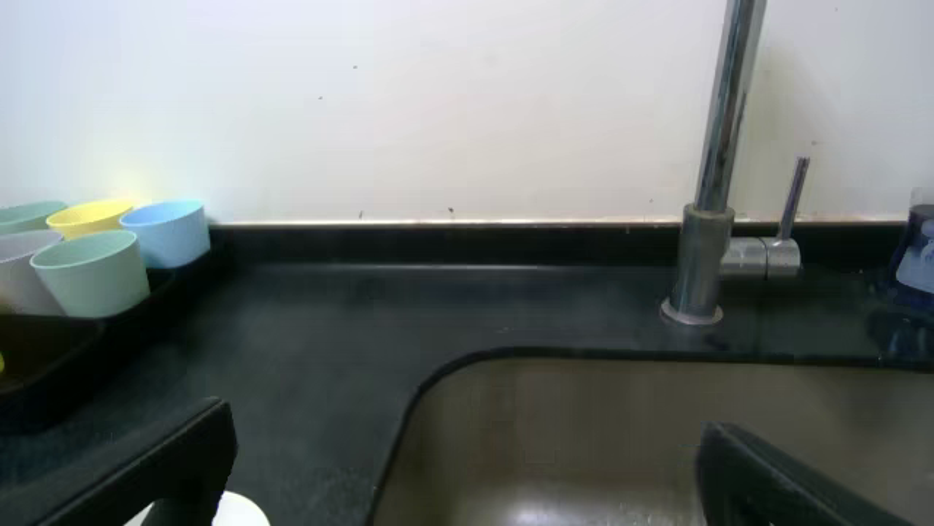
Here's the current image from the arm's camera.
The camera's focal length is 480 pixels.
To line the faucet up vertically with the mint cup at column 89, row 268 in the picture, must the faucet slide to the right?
no

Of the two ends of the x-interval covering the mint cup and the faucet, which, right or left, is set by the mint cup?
left

